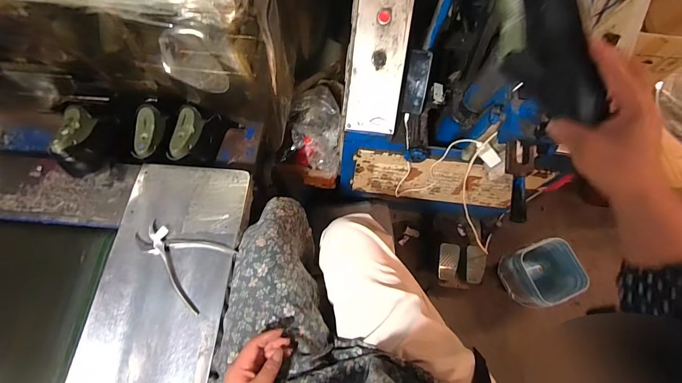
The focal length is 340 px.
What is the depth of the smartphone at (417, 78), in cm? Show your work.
Edges: (422, 49), (410, 114)
True size parallel to the image plane ≈ 17.1 cm
Apparent size = √((422 − 410)² + (114 − 49)²) = 66 px
Distance = focal length × true size ÷ apparent size = 340 × 17.1 ÷ 66 = 88.1 cm
